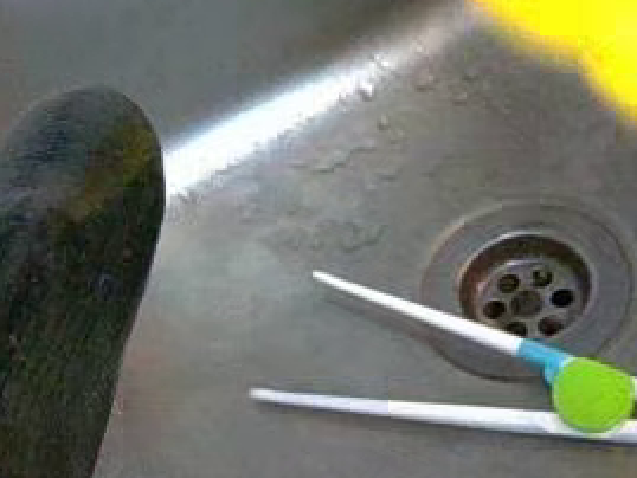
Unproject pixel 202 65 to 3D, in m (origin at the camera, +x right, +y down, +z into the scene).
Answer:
(-0.050, -0.076, 0.410)

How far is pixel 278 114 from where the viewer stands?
17.10 inches

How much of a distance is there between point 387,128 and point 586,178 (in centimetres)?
9.5

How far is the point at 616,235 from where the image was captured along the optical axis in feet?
1.197

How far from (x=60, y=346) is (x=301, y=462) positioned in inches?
10.78

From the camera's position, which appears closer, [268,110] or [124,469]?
[124,469]

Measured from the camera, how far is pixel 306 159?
1.411 ft

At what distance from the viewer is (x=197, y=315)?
1.291ft

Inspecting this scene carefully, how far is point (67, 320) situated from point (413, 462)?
0.266 meters

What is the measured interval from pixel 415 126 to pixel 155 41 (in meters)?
0.121

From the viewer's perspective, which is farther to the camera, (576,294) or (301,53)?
(301,53)

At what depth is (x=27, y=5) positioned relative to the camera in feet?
1.191

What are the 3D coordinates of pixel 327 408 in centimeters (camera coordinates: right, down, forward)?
(0.4, 5.9, 35.1)

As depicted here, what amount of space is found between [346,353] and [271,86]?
0.134 m

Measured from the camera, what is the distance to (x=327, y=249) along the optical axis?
399 mm

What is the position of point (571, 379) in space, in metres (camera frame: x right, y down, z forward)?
(0.083, 0.046, 0.315)

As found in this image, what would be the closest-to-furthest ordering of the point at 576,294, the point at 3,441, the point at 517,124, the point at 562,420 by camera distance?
1. the point at 3,441
2. the point at 562,420
3. the point at 576,294
4. the point at 517,124

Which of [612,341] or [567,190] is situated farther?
[567,190]

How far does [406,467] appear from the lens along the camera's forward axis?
32.9 cm

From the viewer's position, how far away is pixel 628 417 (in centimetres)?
31.2

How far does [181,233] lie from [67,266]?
1.138ft

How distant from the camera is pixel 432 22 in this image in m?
0.443

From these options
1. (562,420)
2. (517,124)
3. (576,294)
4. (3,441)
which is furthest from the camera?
(517,124)
